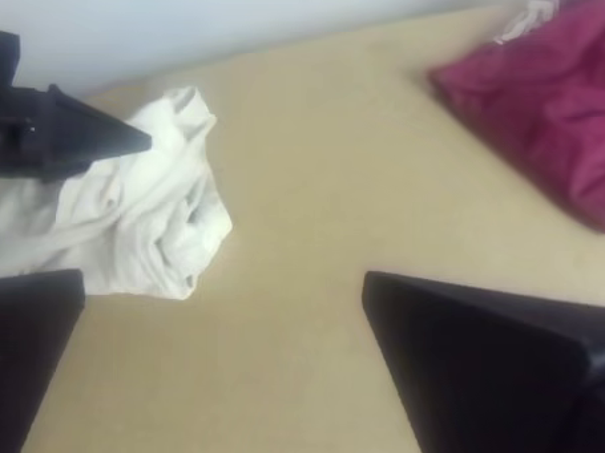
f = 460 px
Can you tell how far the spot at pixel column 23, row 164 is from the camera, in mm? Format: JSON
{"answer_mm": 253}
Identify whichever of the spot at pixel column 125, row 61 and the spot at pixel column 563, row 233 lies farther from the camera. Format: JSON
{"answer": "spot at pixel column 125, row 61"}
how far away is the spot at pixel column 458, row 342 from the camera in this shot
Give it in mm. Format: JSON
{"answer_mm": 76}
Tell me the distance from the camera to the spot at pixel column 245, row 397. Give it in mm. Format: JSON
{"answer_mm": 287}
